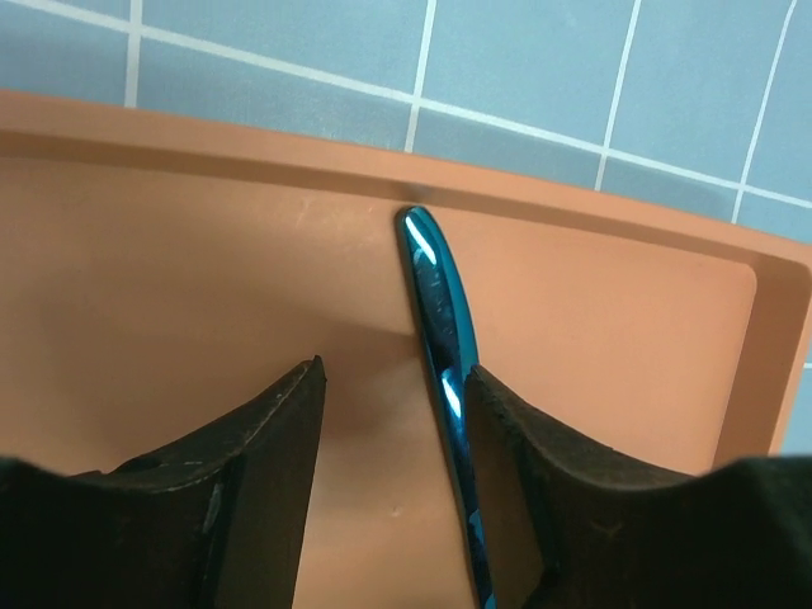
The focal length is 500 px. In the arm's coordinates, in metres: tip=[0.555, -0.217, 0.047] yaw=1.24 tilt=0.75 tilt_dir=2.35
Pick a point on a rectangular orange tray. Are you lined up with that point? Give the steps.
Rectangular orange tray: pixel (184, 256)
Going straight down, the gripper lands at: (380, 362)
Error right in the picture: about -0.054 m
Error up in the picture: about 0.035 m
Picture right, in the arm's axes = (cos(yaw), sin(yaw)) = (cos(1.24), sin(1.24)) = (0.325, 0.946)
Picture up, in the arm's axes = (-sin(yaw), cos(yaw)) = (-0.946, 0.325)
Move = error right * picture right + error up * picture up = -0.054 * (0.325, 0.946) + 0.035 * (-0.946, 0.325) = (-0.051, -0.040) m
Goal = tip + move = (0.555, -0.217) + (-0.051, -0.040) = (0.504, -0.257) m
Length of the move = sqrt((-0.051)^2 + (-0.040)^2) = 0.065 m
Lined up (within 0.02 m)? 0.065 >= 0.02, so no
